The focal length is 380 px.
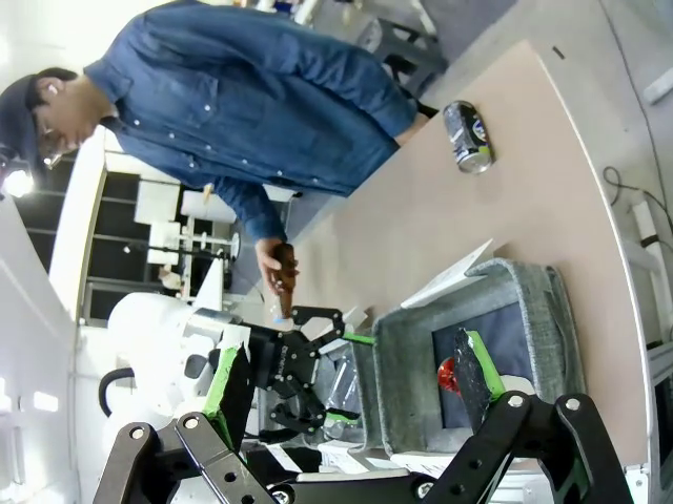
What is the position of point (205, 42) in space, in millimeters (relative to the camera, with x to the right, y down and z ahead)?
(-253, -404, 603)

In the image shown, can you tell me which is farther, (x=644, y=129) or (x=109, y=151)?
(x=109, y=151)

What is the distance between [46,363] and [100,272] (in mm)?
2553

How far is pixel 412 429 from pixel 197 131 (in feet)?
2.277

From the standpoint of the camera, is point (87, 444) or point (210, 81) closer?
point (210, 81)

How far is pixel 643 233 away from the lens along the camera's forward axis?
941mm

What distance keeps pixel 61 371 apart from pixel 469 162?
523.4cm

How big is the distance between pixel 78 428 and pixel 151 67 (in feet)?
18.475

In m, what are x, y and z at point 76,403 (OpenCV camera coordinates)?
(-3.831, 2.095, 4.307)

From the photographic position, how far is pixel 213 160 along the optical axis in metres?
0.823

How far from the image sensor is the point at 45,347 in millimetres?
3257

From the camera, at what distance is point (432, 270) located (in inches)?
25.02

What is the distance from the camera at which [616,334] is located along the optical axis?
1.116 ft

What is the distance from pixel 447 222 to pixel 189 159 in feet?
1.943

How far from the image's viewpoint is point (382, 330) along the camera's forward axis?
1.947 feet

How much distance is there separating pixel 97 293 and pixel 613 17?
22.374ft

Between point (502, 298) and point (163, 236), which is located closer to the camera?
point (502, 298)

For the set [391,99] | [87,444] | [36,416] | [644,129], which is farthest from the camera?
[87,444]

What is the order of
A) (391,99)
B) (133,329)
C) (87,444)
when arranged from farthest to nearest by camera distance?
(87,444) > (391,99) > (133,329)

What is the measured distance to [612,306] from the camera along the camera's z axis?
1.151ft

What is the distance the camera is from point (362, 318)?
2.497ft

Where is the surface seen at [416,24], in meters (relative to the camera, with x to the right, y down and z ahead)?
(0.470, -1.458, 2.035)

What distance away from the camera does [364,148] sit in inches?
32.75
